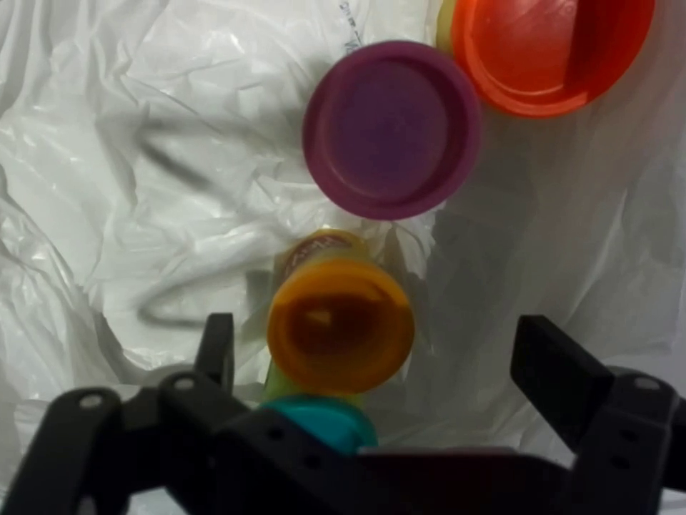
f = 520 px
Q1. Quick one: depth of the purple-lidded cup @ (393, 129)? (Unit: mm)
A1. The purple-lidded cup @ (393, 129) sits about 154 mm away.

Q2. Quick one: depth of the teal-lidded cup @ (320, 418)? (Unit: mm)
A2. The teal-lidded cup @ (320, 418) sits about 184 mm away.

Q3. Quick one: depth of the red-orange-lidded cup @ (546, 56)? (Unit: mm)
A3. The red-orange-lidded cup @ (546, 56) sits about 147 mm away.

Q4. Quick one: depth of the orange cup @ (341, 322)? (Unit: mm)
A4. The orange cup @ (341, 322) sits about 182 mm away.

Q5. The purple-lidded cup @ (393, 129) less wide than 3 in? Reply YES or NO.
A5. YES

